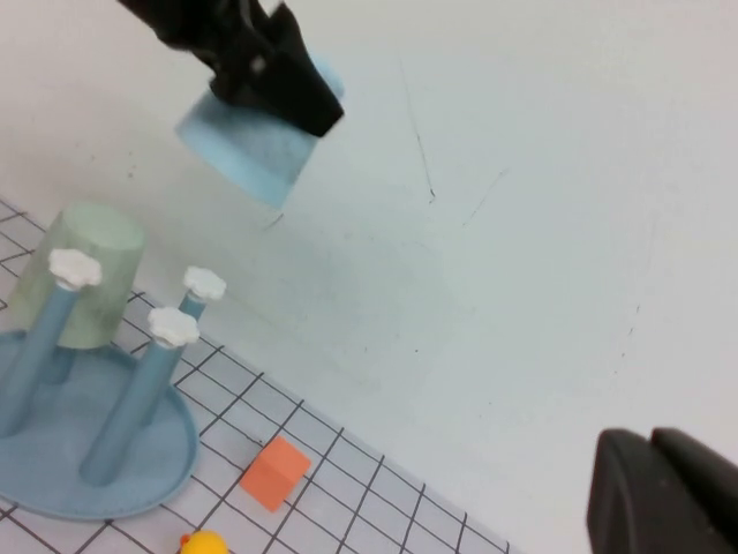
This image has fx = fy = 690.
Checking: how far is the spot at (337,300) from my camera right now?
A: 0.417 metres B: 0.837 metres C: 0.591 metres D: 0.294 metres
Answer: C: 0.591 metres
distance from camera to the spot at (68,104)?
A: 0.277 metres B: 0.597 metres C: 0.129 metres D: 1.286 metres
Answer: B: 0.597 metres
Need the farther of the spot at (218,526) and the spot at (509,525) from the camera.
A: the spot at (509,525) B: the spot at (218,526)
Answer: A: the spot at (509,525)
